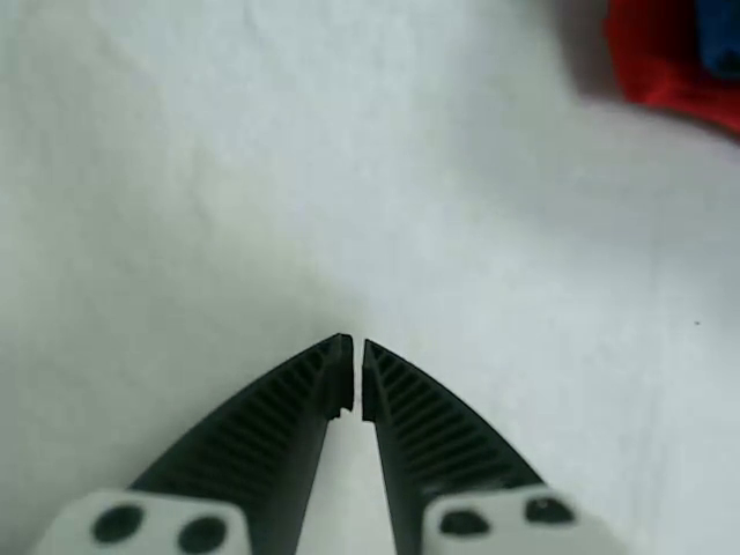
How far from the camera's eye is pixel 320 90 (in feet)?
0.471

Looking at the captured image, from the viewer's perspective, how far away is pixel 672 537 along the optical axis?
0.456ft

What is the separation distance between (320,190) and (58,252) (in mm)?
69

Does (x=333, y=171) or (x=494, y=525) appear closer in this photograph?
(x=494, y=525)

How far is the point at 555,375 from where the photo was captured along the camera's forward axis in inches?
5.55

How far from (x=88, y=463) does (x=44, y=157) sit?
7.9 cm

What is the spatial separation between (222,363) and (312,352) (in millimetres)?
30

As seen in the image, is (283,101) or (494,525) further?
(283,101)

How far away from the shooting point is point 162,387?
13.3cm

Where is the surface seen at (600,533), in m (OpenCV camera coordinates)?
(0.030, 0.035, 0.072)

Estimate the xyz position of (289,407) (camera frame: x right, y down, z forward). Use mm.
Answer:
(-18, 25, 102)

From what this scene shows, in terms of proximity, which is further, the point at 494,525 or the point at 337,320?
the point at 337,320

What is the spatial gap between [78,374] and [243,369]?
41 mm

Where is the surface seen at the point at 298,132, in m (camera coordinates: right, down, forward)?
(-0.023, -0.040, 0.142)

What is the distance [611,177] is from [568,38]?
1.65 inches

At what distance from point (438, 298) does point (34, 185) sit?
0.360 ft

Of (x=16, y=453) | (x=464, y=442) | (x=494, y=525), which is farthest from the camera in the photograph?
(x=16, y=453)

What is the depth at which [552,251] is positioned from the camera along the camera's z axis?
144 millimetres

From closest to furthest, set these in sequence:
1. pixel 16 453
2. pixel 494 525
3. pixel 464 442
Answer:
1. pixel 494 525
2. pixel 464 442
3. pixel 16 453

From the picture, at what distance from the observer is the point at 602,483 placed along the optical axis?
139 mm

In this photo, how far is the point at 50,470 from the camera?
0.422 ft

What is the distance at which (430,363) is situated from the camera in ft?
0.455

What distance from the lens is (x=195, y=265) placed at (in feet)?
0.447
